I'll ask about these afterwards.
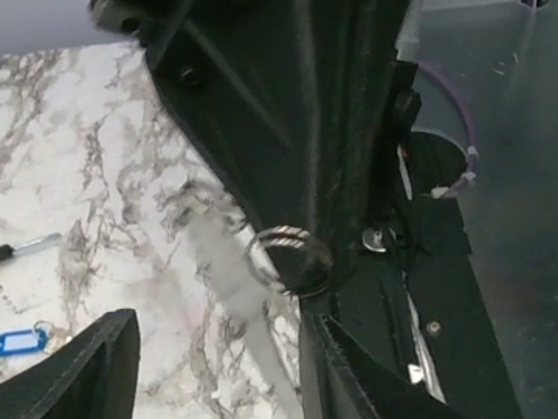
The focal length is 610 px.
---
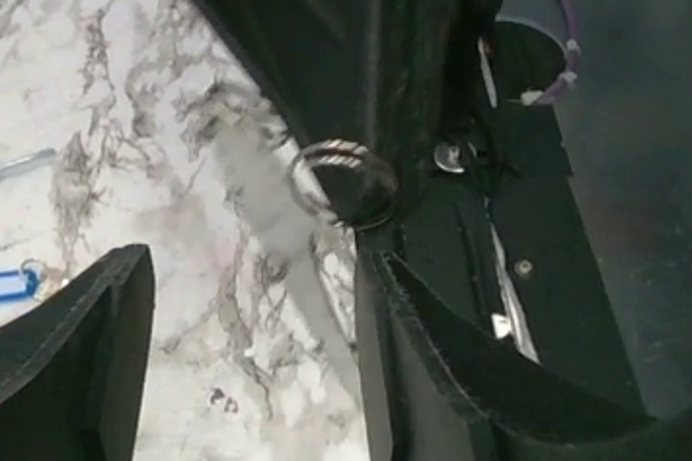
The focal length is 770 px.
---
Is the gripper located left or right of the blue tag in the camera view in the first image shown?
right
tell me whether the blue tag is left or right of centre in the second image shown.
left
